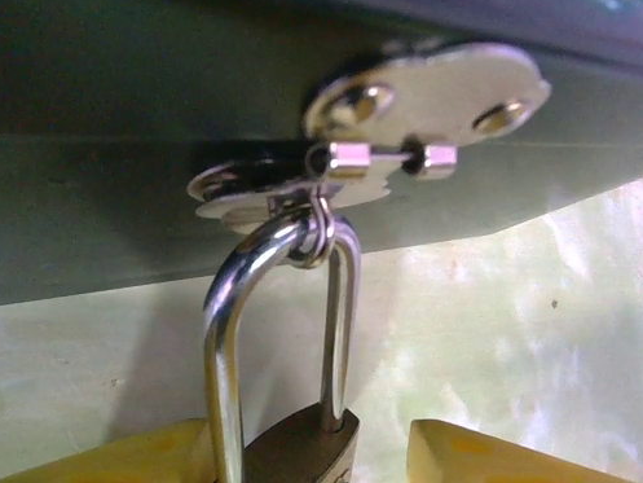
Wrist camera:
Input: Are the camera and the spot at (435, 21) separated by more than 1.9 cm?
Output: Yep.
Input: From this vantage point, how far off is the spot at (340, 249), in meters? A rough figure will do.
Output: About 0.06 m.
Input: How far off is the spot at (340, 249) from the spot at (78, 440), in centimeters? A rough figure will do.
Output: About 6 cm.
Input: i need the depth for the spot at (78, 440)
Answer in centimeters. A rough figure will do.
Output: About 9 cm.
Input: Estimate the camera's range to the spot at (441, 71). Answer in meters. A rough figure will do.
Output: About 0.04 m.
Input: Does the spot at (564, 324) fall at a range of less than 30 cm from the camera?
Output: Yep.
